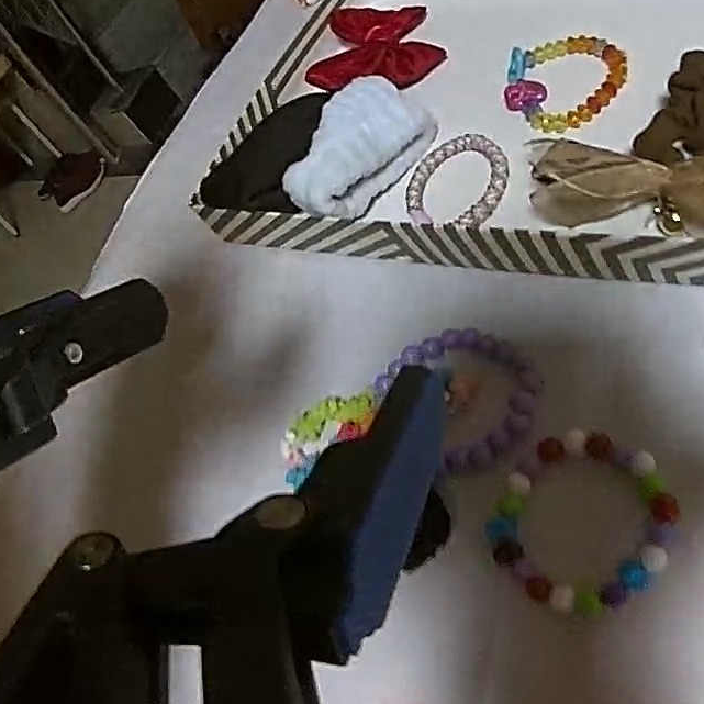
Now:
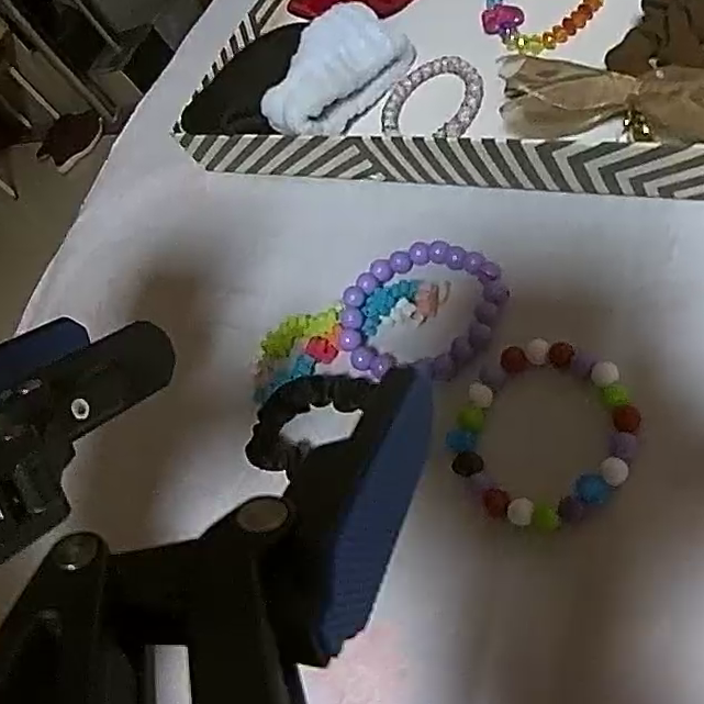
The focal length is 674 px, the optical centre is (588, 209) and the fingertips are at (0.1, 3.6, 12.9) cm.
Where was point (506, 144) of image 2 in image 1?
[540, 235]
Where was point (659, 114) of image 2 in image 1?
[691, 205]
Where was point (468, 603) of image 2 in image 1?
[503, 672]
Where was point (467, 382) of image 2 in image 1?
[505, 472]
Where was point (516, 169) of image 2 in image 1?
[548, 258]
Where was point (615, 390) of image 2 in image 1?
[653, 480]
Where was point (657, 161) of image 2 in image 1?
[691, 255]
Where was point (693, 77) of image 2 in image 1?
out of view
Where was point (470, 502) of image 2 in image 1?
[512, 586]
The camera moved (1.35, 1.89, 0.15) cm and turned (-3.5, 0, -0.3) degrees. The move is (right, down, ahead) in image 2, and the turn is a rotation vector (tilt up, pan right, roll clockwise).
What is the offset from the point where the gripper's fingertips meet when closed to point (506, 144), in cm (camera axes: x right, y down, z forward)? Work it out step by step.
In image 1: (540, 235)
Lens distortion: small
Corrected for the turn = (540, 235) rotated by (3.5, 0, 0.3) degrees = (540, 194)
Parallax in y = 194 - 144 = 50 px
Pixels from centre = 194 - 209 = -15 px
Depth = (focal length * move down - pixels from centre * move ahead) / parallax = (674 * 1.89 - (-15) * 0.15) / 50 = (1273.86 - (-2.25)) / 50 = 1276.11 / 50 = 25.5 cm
Right of the camera = (x - centre x) * depth / focal length = (506 - 588) * 25.5 / 674 = -3.1 cm
Down from the camera = (y - centre y) * depth / focal length = (144 - 209) * 25.5 / 674 = -2.5 cm
From the fingertips = (right, down, depth) - fingertips = (-3.1, -2.5, 25.5) - (0.1, 3.6, 12.9) = (-3.2, -6.1, 12.6) cm
Between the fingers? no
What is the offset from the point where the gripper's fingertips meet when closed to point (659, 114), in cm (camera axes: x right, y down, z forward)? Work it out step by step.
In image 1: (691, 205)
Lens distortion: small
Corrected for the turn = (691, 205) rotated by (3.5, 0, 0.3) degrees = (691, 164)
Parallax in y = 164 - 114 = 50 px
Pixels from centre = 164 - 209 = -45 px
Depth = (focal length * move down - pixels from centre * move ahead) / parallax = (674 * 1.89 - (-45) * 0.15) / 50 = (1273.86 - (-6.75)) / 50 = 1280.61 / 50 = 25.6 cm
Right of the camera = (x - centre x) * depth / focal length = (659 - 588) * 25.6 / 674 = 2.7 cm
Down from the camera = (y - centre y) * depth / focal length = (114 - 209) * 25.6 / 674 = -3.6 cm
From the fingertips = (right, down, depth) - fingertips = (2.7, -3.6, 25.6) - (0.1, 3.6, 12.9) = (2.6, -7.2, 12.7) cm
Between the fingers? no
